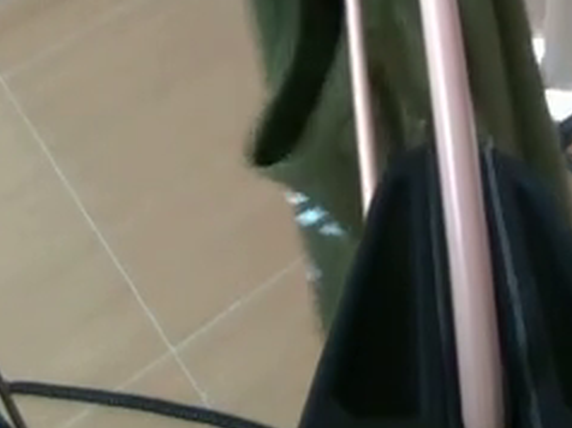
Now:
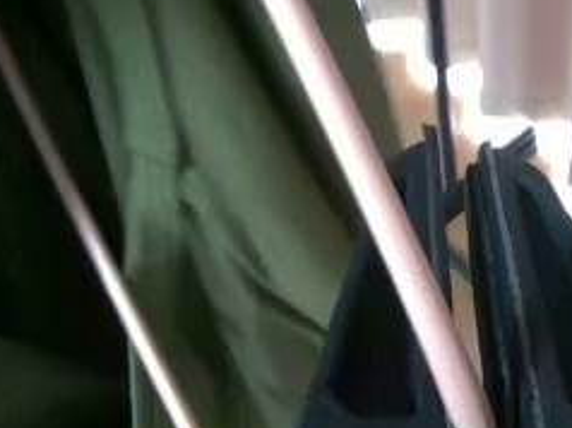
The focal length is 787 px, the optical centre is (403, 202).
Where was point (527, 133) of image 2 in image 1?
out of view
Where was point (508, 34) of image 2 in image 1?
out of view
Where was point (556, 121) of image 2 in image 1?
out of view
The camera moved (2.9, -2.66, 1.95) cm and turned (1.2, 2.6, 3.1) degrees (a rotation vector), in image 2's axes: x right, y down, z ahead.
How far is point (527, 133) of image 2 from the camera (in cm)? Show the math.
Same point in image 1: out of view, so can't triangulate
Estimated depth ≈ 127.4 cm
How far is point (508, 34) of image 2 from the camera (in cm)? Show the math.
Same point in image 1: out of view, so can't triangulate
Estimated depth ≈ 109.8 cm
